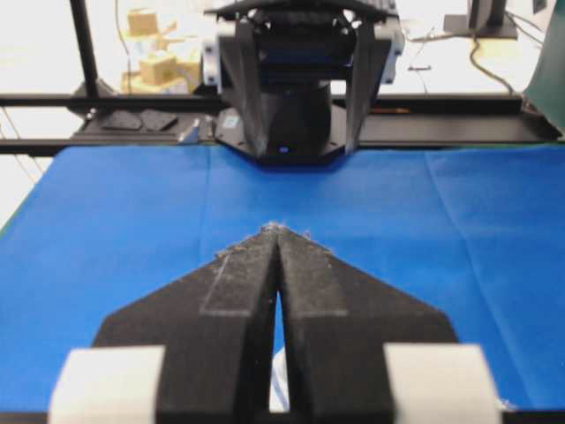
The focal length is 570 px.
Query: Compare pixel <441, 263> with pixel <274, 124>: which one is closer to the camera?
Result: pixel <441, 263>
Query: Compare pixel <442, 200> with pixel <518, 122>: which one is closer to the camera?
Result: pixel <442, 200>
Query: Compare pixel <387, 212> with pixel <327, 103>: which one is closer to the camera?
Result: pixel <387, 212>
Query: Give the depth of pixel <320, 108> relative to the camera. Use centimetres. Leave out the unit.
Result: 73.6
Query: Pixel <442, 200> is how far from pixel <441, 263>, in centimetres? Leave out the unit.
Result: 12.2
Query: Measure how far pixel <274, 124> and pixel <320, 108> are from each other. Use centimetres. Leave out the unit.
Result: 6.4
